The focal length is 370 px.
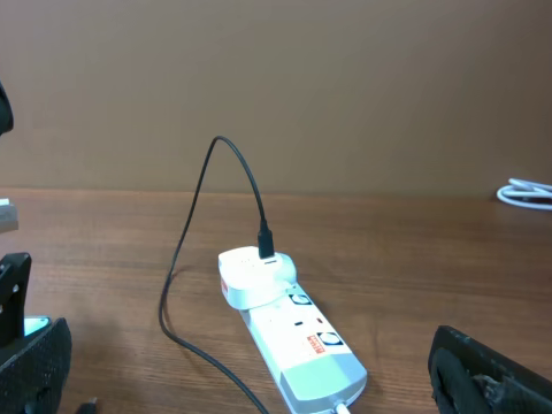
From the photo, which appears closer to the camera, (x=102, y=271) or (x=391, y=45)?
(x=102, y=271)

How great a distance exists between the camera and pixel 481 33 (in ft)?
1.724

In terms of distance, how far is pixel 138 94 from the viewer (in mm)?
584

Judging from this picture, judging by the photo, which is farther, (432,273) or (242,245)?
(242,245)

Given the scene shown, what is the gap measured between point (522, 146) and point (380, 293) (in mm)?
376

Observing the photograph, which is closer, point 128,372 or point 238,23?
point 128,372

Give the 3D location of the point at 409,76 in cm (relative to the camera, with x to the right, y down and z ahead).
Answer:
(19.4, -19.0, 55.5)

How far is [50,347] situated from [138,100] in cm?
57.3

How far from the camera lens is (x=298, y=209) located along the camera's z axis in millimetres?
586

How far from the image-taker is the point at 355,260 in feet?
1.512

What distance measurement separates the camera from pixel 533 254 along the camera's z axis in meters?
0.477

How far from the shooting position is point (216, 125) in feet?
1.974

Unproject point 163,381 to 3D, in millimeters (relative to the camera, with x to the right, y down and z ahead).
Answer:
(-91, 142, 298)

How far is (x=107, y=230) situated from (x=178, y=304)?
210 mm

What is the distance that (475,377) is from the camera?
8.0 cm

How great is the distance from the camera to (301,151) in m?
0.615

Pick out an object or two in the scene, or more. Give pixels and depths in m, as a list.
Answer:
- socket (303,343): 0.306 m

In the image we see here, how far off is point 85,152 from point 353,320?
529mm
